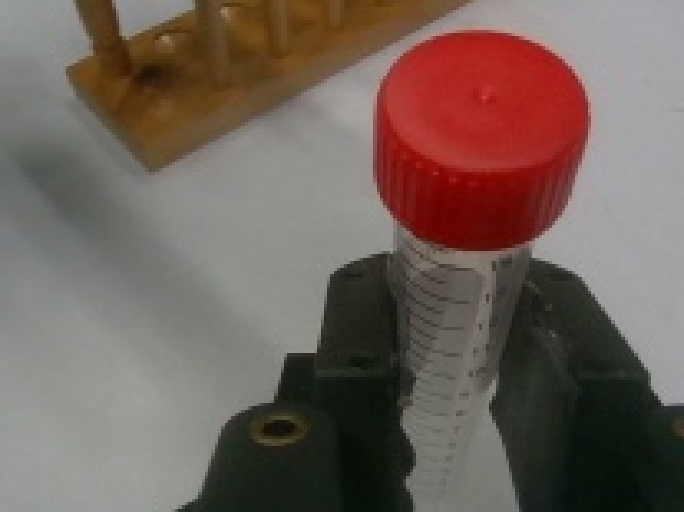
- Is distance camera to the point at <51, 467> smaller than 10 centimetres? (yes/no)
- No.
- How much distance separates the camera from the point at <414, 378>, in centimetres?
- Around 9.2 centimetres.
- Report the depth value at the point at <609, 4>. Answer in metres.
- Around 0.358 metres.
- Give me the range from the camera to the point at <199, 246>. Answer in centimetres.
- Around 27.1 centimetres.
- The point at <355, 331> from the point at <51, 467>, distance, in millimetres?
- Around 172 millimetres.
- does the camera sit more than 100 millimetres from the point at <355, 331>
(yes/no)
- No.
